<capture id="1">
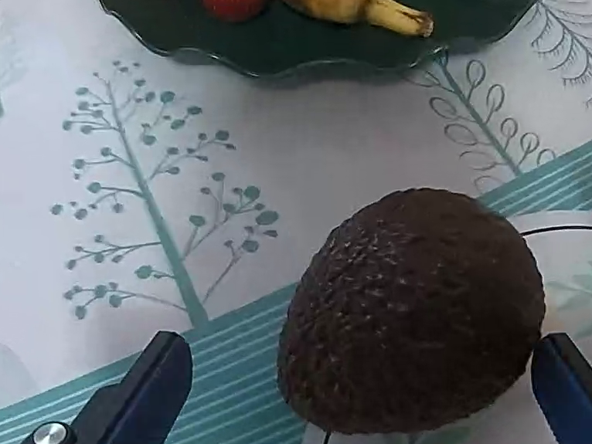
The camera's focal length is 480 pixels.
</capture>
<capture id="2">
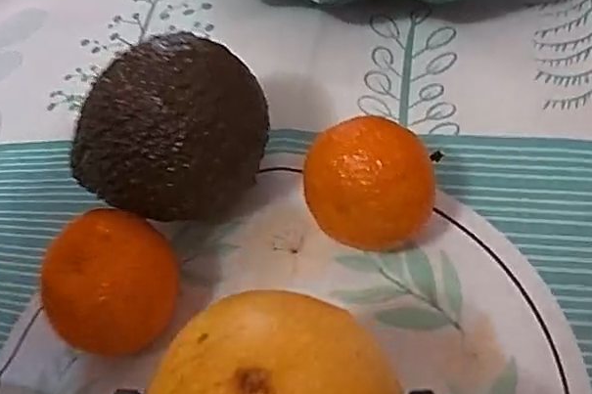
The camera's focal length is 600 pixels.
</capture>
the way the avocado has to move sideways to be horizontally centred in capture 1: left.
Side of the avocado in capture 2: left.
